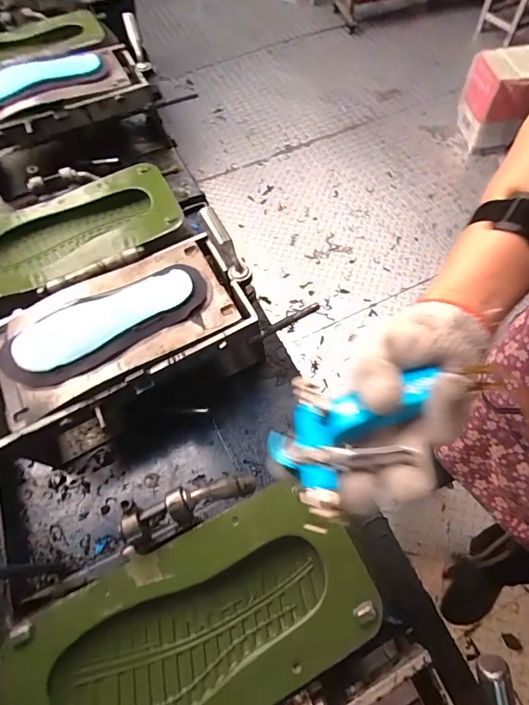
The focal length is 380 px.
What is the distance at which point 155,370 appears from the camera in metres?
0.528

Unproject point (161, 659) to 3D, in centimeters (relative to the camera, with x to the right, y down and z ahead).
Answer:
(-10.2, 30.7, 39.3)

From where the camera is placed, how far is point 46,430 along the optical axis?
513 millimetres

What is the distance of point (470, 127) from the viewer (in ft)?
6.221

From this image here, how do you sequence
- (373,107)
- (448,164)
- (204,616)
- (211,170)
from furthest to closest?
(373,107)
(211,170)
(448,164)
(204,616)

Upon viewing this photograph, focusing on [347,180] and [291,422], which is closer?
[291,422]

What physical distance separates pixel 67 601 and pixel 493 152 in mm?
2481

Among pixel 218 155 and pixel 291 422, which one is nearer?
pixel 291 422

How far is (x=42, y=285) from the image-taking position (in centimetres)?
61.2

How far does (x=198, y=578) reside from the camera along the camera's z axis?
400 mm

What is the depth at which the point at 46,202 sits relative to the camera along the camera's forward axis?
2.296ft

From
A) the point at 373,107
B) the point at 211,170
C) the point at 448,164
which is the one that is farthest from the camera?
the point at 373,107

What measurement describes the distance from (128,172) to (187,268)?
269 mm

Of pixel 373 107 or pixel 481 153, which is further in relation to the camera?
pixel 373 107

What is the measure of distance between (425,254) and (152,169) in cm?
132.7

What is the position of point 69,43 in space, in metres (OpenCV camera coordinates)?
(-0.505, -0.811, 1.036)

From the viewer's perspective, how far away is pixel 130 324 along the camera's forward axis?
1.733ft

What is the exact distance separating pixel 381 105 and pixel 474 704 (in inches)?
112.67

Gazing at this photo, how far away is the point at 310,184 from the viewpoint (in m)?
2.018

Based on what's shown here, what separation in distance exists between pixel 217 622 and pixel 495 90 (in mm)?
2327

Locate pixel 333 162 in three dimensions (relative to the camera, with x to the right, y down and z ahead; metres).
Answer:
(0.398, -1.067, 2.113)

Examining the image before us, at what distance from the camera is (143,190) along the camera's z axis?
2.322 feet

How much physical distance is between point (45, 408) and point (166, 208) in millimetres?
367
